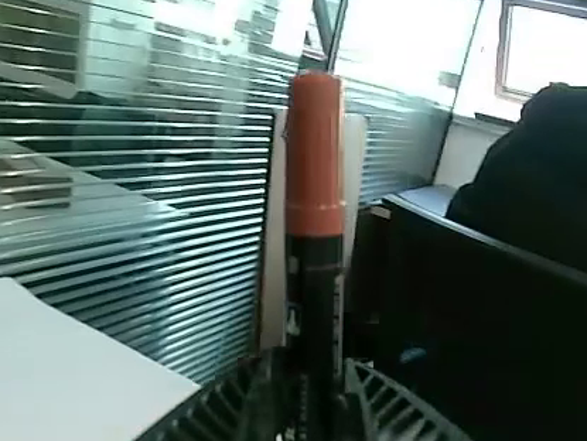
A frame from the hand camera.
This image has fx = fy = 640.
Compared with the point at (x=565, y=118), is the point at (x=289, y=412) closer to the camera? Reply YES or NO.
YES
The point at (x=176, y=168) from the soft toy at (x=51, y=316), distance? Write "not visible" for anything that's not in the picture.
not visible
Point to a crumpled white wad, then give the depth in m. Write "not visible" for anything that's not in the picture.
not visible
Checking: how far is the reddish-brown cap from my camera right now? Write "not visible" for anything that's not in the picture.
Around 0.115 m
